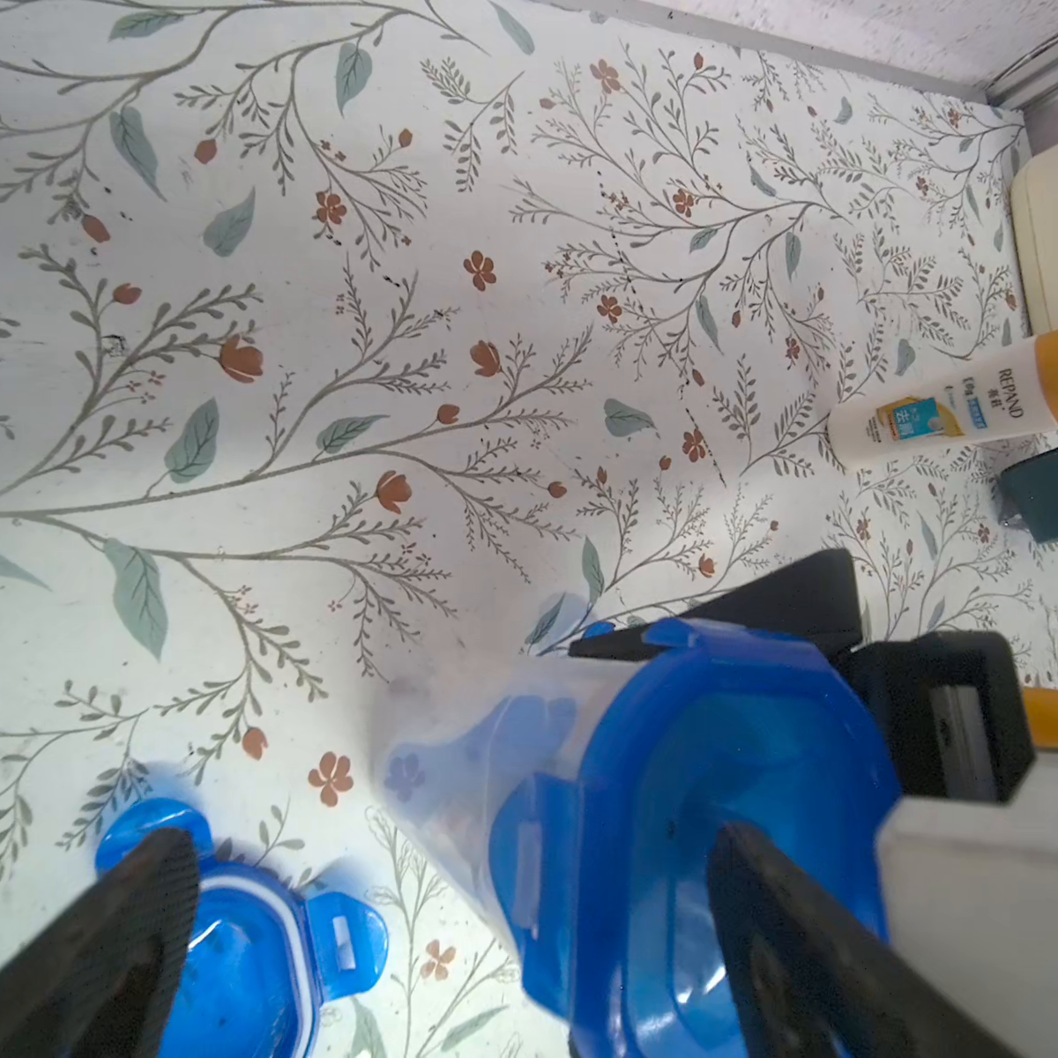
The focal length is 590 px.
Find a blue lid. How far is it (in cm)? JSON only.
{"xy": [607, 972], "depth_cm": 9.4}
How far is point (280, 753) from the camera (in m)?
0.209
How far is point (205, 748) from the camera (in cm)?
20.0
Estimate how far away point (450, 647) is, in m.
0.238
